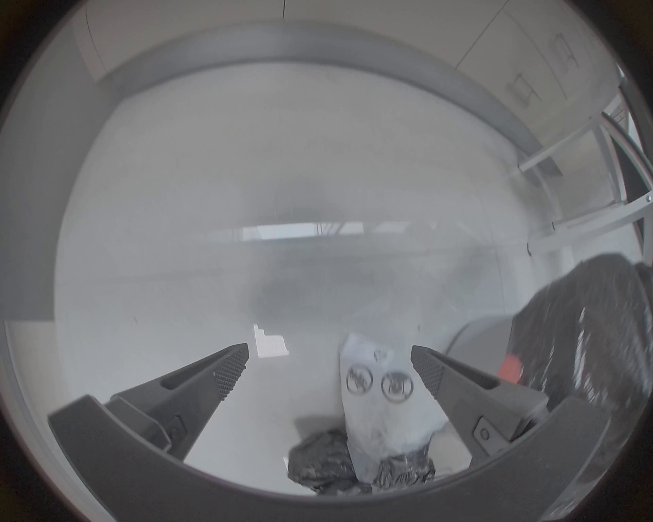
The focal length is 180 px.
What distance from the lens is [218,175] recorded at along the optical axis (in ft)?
0.60

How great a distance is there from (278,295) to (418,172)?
278 millimetres

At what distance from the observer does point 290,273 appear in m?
0.18

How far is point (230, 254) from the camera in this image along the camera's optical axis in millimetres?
172

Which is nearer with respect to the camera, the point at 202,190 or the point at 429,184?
the point at 202,190

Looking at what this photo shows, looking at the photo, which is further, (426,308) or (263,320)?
(426,308)

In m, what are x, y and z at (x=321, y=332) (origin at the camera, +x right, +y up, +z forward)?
(-0.005, -0.075, 0.178)

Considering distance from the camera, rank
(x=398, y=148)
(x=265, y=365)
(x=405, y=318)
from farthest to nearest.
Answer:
(x=398, y=148), (x=405, y=318), (x=265, y=365)

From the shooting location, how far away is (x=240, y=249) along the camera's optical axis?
0.18m

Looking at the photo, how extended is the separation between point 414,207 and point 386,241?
0.08 m

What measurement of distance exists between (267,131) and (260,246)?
17.2cm

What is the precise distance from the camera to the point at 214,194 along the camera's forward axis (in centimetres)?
18.0

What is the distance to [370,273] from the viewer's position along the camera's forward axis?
0.20 m

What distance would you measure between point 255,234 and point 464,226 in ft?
1.05

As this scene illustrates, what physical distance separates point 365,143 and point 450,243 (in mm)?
200

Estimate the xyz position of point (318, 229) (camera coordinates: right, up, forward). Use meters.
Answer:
(-0.008, 0.036, 0.197)

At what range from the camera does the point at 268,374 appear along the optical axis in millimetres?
157

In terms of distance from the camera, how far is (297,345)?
0.17m

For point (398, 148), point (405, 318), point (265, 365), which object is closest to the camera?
point (265, 365)

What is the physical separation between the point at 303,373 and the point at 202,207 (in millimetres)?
219

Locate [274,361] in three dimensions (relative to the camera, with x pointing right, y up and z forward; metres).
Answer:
(-0.053, -0.103, 0.161)

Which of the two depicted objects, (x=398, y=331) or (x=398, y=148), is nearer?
(x=398, y=331)

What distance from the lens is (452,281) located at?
0.22 meters
